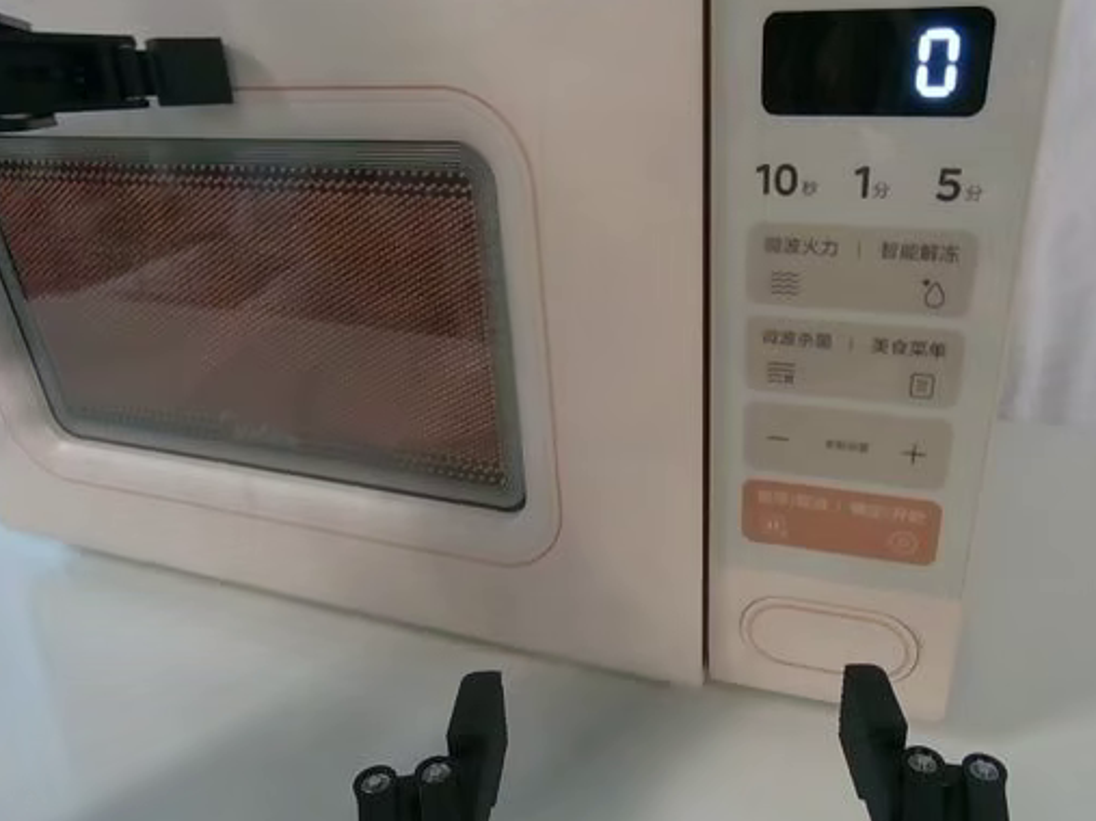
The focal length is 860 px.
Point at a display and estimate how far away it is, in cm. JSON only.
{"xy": [833, 61], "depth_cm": 20.4}
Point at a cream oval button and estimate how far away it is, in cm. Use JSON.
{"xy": [803, 634], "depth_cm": 28.1}
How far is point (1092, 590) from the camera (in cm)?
36.0
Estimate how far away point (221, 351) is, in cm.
32.0
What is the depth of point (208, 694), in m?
0.326
